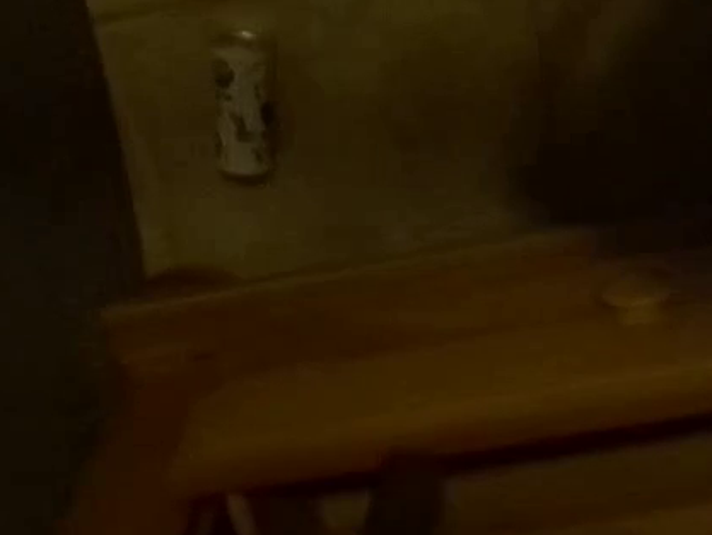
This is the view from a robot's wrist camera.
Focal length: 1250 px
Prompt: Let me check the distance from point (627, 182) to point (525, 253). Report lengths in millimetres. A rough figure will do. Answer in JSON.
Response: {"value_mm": 125}

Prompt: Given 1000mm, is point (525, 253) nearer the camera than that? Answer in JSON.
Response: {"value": true}

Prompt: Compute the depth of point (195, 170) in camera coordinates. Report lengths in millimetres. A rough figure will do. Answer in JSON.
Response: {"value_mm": 933}

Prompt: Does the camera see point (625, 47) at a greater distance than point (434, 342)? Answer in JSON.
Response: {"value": true}

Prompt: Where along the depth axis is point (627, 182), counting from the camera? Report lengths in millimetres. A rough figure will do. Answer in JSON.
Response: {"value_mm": 902}

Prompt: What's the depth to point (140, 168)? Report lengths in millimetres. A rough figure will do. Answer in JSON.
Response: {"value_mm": 937}

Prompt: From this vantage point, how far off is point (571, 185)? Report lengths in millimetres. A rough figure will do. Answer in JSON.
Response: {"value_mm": 908}

